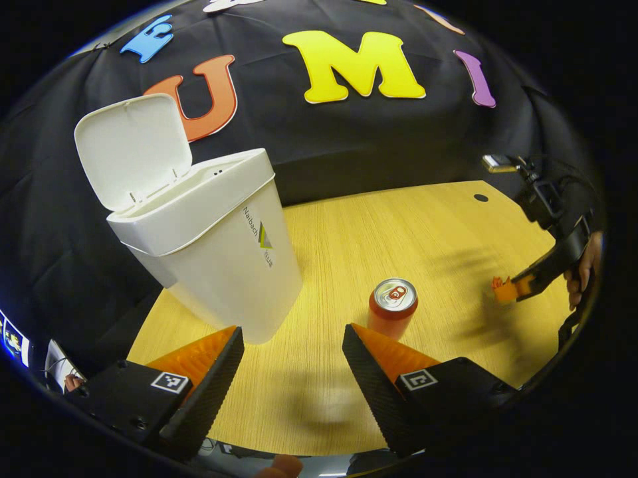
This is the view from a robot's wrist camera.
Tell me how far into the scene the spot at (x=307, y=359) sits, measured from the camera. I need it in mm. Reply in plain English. In this image, the depth of the spot at (x=307, y=359) is roughly 270 mm.
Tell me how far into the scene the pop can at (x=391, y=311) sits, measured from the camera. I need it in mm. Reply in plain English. In this image, the depth of the pop can at (x=391, y=311) is roughly 213 mm.
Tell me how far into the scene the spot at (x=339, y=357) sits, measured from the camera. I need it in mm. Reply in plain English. In this image, the depth of the spot at (x=339, y=357) is roughly 266 mm.
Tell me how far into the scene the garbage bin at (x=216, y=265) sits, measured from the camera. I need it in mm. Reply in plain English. In this image, the depth of the garbage bin at (x=216, y=265) is roughly 196 mm.
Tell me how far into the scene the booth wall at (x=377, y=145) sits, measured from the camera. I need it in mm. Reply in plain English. In this image, the depth of the booth wall at (x=377, y=145) is roughly 516 mm.
